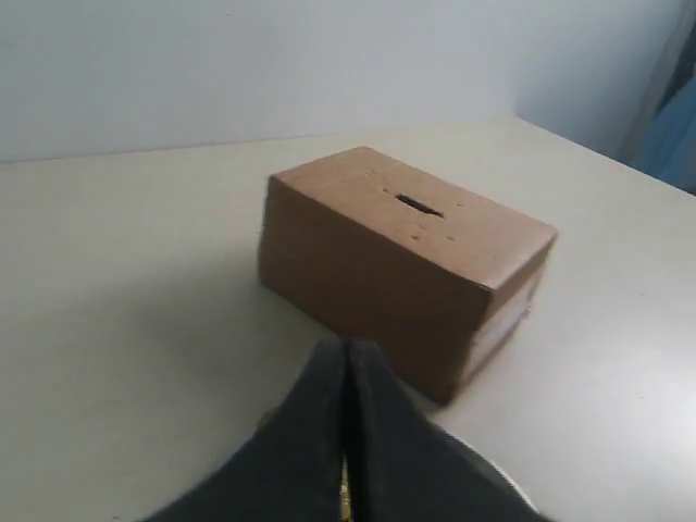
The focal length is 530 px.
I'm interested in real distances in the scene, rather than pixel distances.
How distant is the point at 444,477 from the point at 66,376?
0.35 meters

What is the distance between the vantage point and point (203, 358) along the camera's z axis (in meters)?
0.39

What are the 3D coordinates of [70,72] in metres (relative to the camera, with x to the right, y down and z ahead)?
(-0.292, -0.174, 0.573)

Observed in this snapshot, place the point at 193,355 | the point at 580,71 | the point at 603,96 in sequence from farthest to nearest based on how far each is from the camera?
the point at 603,96, the point at 580,71, the point at 193,355

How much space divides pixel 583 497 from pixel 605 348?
0.17m

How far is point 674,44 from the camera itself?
134.0cm

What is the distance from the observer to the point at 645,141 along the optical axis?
63.02 inches

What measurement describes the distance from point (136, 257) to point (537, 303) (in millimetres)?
376

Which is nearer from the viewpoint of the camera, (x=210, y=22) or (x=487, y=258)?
(x=487, y=258)

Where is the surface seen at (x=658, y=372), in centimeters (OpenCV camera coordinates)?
(26.6, 11.6, 46.0)

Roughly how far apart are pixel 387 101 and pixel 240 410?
0.62m

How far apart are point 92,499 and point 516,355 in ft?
1.06

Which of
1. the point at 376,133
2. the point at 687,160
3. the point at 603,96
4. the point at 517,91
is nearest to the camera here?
the point at 376,133

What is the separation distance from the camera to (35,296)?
1.361ft

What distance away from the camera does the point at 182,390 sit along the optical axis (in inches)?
14.13

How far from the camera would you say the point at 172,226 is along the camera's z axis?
0.53 metres

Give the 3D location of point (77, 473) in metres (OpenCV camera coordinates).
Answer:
(-0.148, 0.131, 0.299)

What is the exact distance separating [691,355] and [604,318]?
77 millimetres

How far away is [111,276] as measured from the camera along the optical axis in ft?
1.47

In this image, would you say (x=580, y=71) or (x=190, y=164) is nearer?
(x=190, y=164)

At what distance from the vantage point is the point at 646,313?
0.54 metres

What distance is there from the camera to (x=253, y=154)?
0.71 meters

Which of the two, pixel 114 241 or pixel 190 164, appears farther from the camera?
pixel 190 164
